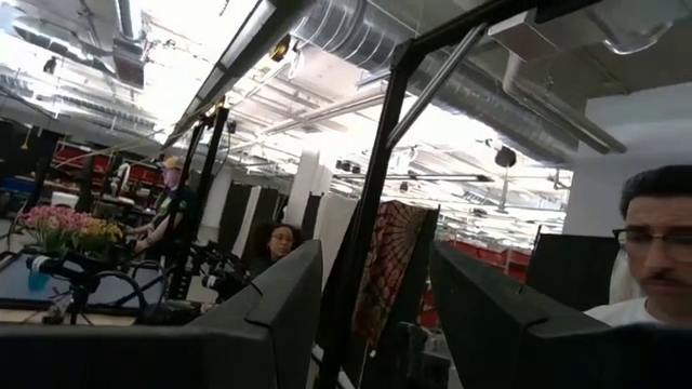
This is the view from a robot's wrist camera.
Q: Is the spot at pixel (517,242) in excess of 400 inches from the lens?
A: no
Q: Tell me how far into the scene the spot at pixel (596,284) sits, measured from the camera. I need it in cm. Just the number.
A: 215.9
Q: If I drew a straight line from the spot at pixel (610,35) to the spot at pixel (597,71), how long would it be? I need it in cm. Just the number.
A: 163.6
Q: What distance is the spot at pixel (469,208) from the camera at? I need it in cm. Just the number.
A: 497.5
